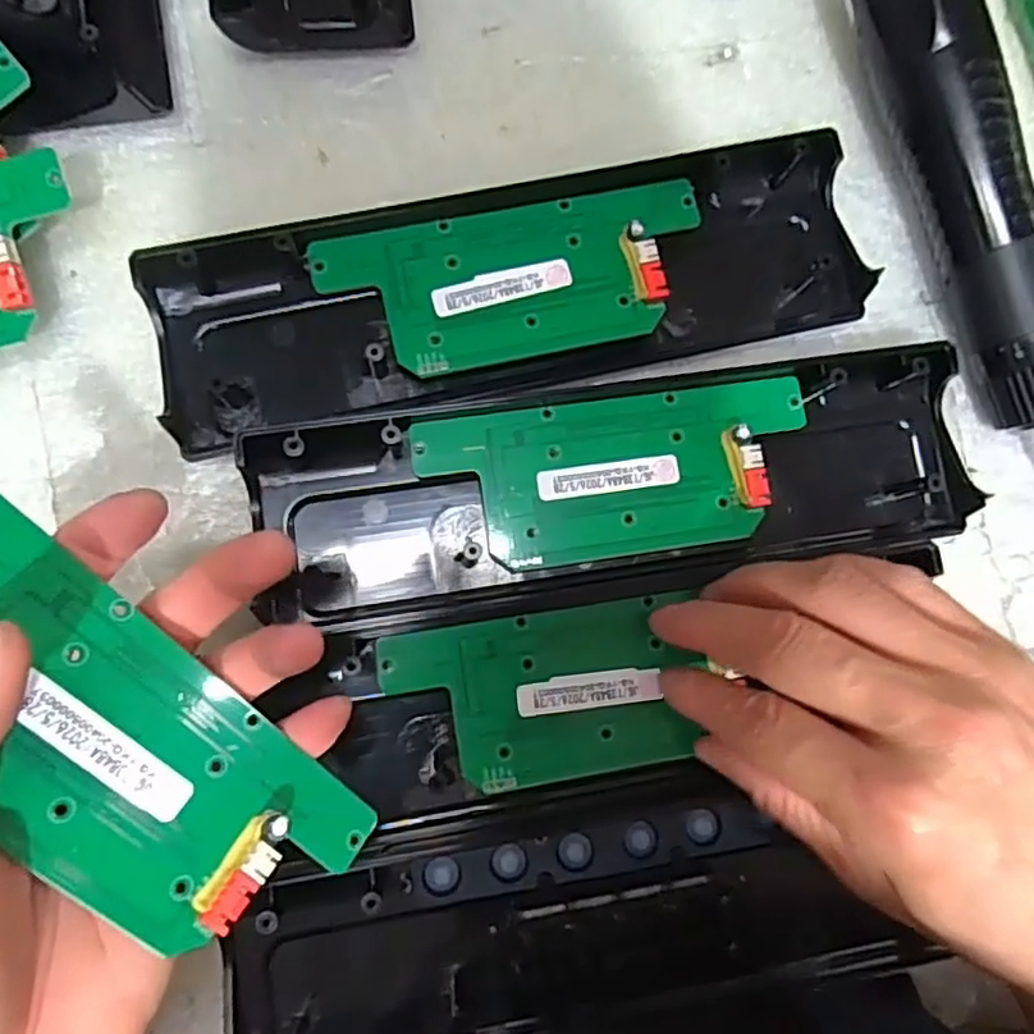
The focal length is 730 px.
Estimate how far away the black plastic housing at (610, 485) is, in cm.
25.3
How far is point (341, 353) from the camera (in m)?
0.249
